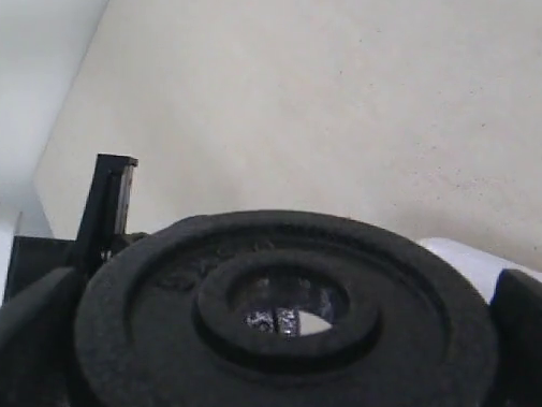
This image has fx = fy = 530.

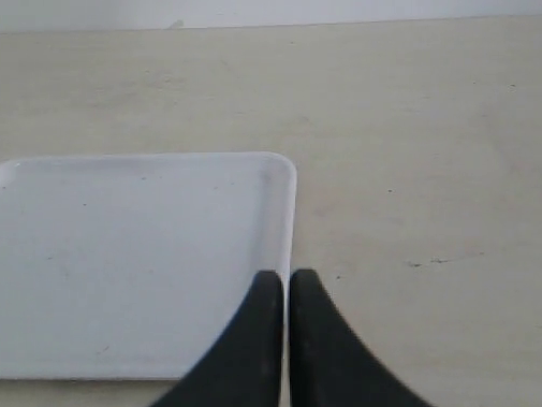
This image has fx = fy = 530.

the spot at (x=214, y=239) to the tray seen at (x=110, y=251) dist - 0.071 m
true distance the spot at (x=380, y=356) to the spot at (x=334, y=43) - 0.398 m
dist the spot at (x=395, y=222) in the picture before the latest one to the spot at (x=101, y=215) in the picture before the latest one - 0.190 m
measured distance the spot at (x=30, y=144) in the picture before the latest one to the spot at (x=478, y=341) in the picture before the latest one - 0.847 m
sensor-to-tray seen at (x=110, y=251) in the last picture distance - 0.373 m
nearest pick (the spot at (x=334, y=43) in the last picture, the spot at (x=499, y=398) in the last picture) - The spot at (x=499, y=398) in the last picture
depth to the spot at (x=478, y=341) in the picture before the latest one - 0.091 m
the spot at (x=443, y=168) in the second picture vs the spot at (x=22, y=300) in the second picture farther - The spot at (x=443, y=168) in the second picture
